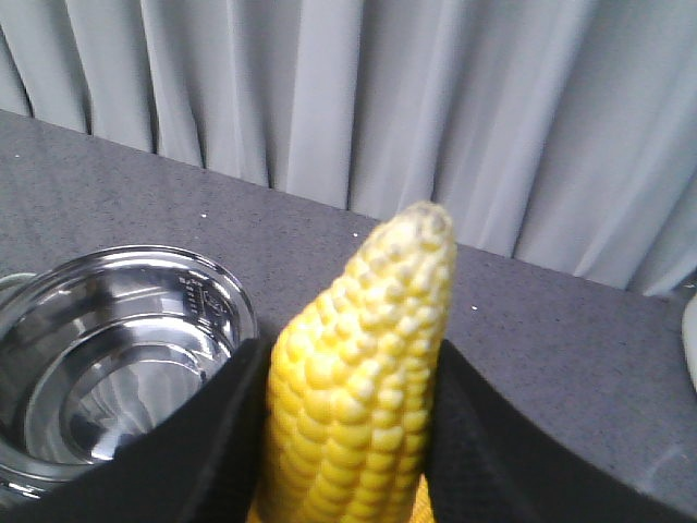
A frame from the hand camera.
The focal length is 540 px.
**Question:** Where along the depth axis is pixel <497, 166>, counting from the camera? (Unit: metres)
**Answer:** 0.721

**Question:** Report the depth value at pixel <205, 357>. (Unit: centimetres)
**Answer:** 55.9

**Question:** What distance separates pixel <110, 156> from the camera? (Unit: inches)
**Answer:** 34.9

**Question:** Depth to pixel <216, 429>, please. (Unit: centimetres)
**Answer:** 8.1

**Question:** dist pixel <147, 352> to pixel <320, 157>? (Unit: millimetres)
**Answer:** 354

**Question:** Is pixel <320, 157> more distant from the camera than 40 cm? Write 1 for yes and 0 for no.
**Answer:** 1

